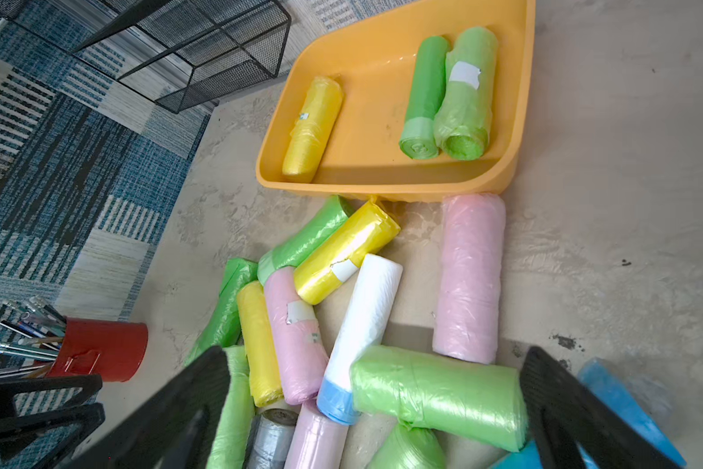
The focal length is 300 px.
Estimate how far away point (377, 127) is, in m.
0.44
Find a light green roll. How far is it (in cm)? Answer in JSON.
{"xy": [419, 148], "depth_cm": 35.1}
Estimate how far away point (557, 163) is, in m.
0.30
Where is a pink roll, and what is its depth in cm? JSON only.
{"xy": [473, 215], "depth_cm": 27.2}
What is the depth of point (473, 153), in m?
0.33
